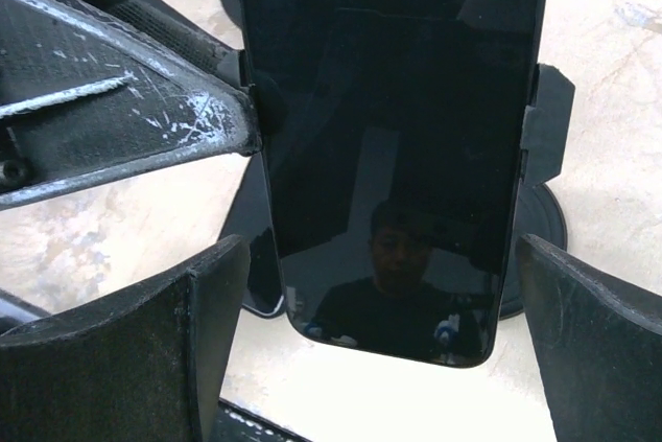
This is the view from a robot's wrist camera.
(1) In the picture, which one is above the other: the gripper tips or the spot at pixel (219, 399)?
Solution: The gripper tips appear above the spot at pixel (219, 399) in the picture.
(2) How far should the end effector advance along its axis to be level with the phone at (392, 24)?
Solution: Roughly 1.5 centimetres ahead of the tips.
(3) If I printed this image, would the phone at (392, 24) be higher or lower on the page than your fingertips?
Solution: In the image, the phone at (392, 24) appears higher than the fingertips.
